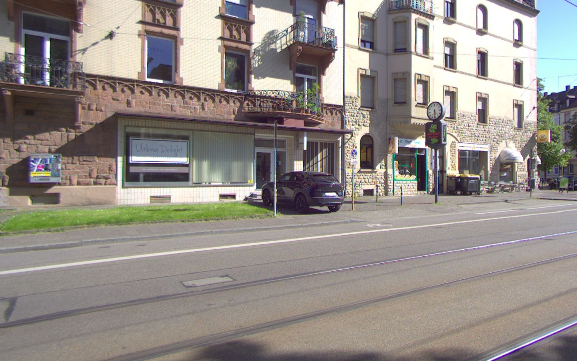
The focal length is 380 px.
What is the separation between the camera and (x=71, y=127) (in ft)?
50.1

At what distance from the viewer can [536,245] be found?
23.7 feet

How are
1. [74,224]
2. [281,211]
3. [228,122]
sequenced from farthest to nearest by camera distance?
[228,122] → [281,211] → [74,224]

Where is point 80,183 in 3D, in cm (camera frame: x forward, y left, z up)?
(1546, 806, -10)

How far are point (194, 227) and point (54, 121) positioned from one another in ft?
28.0

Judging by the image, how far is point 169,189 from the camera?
17051 millimetres

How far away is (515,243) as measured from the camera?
294 inches

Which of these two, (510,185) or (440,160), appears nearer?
(440,160)

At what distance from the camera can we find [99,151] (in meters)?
15.8

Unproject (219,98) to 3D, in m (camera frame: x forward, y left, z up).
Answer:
(18.02, 3.24, 3.71)

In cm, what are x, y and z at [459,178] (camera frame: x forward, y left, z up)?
(2469, -1154, 9)

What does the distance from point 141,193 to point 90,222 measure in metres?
6.11

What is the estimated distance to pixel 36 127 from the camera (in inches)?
583

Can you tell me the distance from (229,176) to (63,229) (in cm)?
916

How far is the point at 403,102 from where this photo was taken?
74.1 feet

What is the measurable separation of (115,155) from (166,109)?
108 inches

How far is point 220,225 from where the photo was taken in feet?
35.3

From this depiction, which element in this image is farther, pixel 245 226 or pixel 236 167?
pixel 236 167

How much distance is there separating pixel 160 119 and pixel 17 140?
4.96 metres

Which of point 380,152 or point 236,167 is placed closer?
point 236,167

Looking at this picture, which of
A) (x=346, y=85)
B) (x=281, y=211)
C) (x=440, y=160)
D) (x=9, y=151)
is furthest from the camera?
(x=440, y=160)

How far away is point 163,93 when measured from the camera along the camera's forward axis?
16.9 metres

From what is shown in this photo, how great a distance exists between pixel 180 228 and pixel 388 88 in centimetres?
1683
